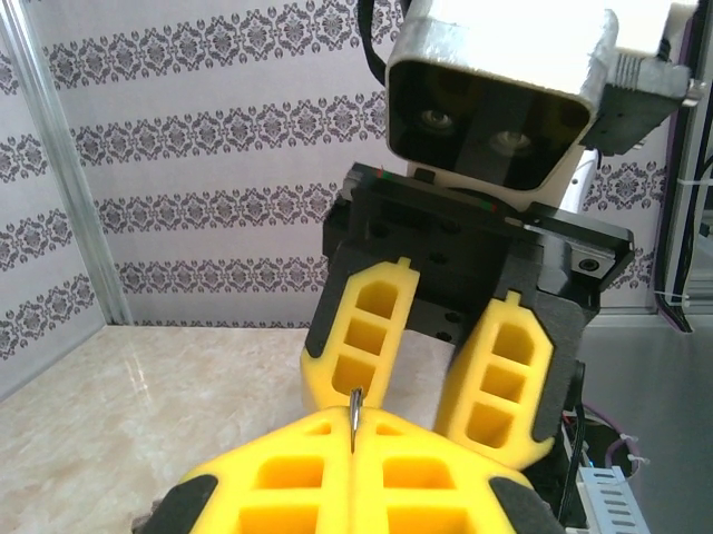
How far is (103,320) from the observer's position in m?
0.911

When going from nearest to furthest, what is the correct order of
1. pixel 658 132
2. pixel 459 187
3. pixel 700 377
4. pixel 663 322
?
pixel 459 187 → pixel 700 377 → pixel 658 132 → pixel 663 322

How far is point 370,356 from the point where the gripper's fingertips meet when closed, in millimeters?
32

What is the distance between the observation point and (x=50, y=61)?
0.748m

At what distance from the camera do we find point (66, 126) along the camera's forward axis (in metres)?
0.795

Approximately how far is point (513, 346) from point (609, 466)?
41.5cm

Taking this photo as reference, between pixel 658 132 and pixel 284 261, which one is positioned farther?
pixel 284 261

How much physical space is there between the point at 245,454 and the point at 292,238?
2.383 ft

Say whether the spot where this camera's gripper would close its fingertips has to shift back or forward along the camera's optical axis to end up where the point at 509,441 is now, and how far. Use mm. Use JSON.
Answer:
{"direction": "forward", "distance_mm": 20}

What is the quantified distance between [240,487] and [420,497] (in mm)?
26

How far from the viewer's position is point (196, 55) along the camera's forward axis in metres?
0.694

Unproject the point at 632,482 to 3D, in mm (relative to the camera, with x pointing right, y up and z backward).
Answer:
(273, -204, -417)

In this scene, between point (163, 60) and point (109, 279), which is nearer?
point (163, 60)

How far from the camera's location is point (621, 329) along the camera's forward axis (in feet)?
2.150

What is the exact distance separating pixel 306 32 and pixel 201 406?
560 mm

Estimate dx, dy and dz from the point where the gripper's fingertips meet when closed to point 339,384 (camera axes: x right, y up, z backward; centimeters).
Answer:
(-0.4, 0.1, -3.5)

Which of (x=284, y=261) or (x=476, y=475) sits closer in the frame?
(x=476, y=475)

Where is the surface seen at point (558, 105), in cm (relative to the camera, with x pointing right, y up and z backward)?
(4.1, 3.3, -8.5)

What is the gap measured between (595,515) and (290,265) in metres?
0.581

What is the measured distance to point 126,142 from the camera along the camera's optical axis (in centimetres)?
78.2

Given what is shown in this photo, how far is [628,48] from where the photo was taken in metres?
0.083

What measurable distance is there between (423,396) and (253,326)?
0.429 meters

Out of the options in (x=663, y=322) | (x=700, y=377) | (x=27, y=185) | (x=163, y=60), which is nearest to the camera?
(x=700, y=377)

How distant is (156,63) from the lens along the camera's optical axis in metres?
0.713

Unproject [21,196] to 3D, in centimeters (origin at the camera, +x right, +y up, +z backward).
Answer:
(-56.3, 12.8, -74.5)

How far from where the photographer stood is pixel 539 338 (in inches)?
4.81

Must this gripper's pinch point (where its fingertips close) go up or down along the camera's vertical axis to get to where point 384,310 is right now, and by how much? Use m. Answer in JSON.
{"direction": "up", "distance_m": 0.022}
